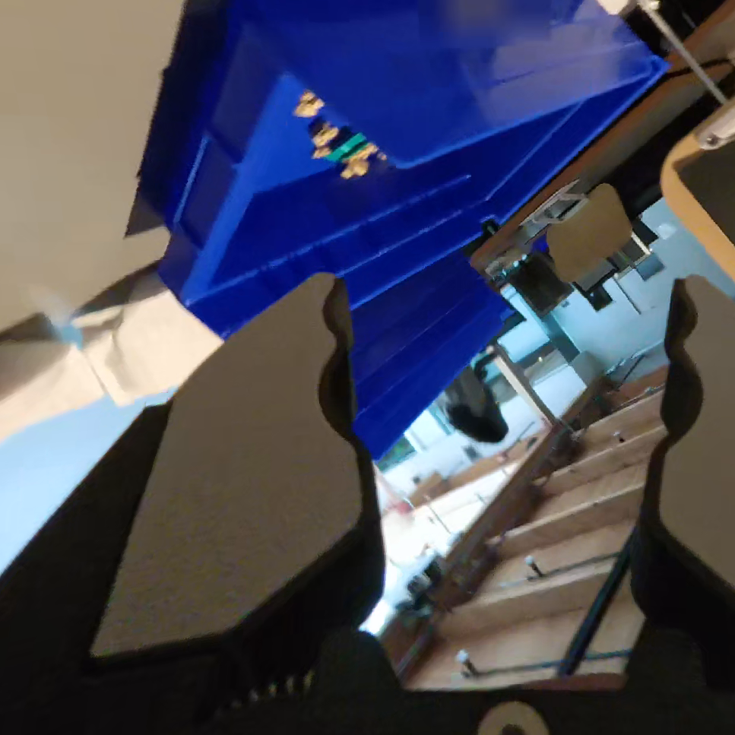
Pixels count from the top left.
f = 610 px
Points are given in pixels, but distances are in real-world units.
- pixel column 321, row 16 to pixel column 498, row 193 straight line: 31.6 cm
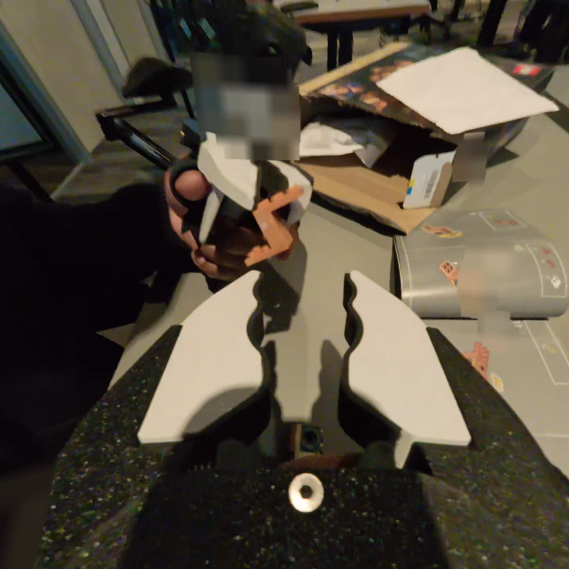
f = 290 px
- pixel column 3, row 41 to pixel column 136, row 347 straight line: 243.9 cm
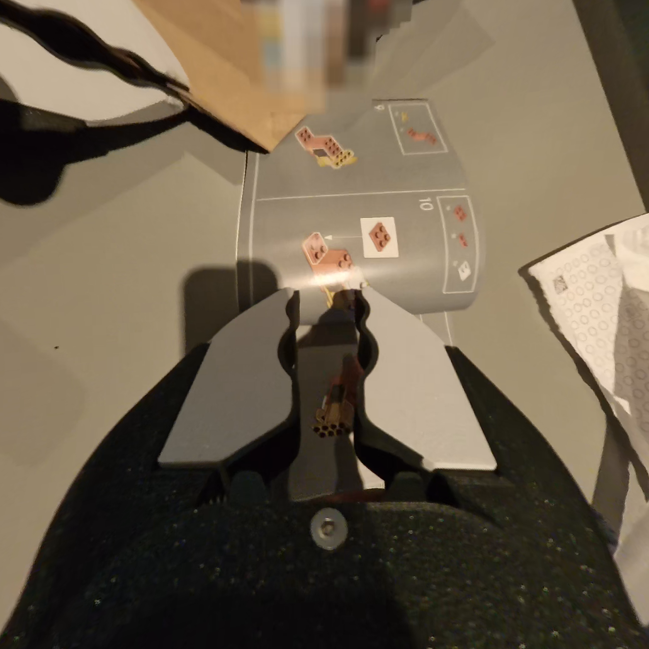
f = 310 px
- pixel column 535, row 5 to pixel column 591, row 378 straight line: 31.7 cm
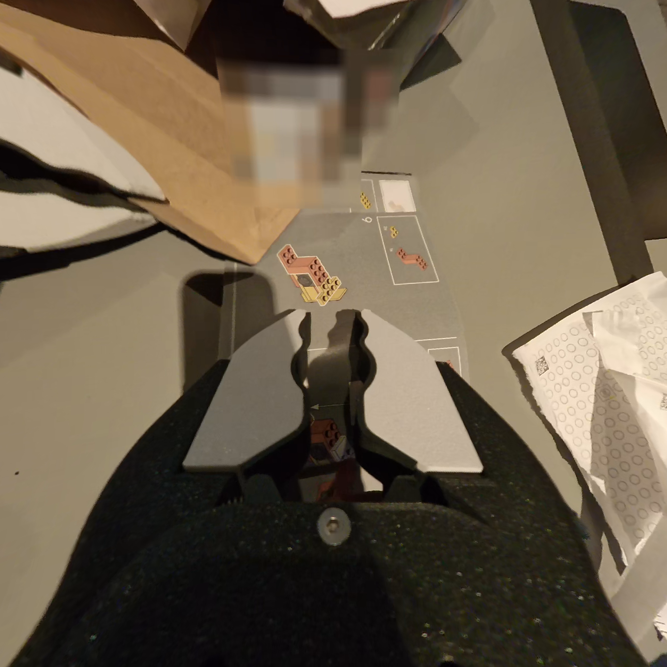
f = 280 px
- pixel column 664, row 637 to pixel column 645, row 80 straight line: 49.3 cm
